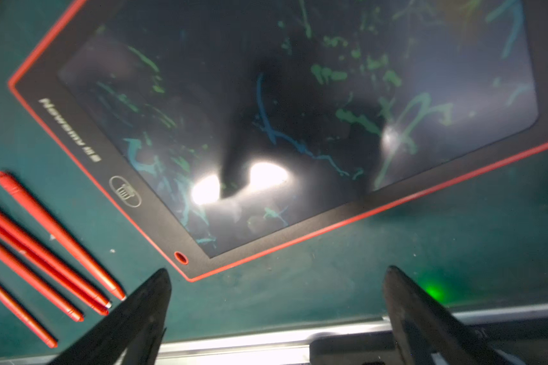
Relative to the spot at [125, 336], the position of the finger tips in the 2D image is higher.
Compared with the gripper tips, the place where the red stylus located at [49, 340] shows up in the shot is lower.
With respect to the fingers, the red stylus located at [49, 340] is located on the left.
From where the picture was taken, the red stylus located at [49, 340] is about 8.4 in away.
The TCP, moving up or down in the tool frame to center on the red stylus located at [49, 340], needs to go 6.1 in down.
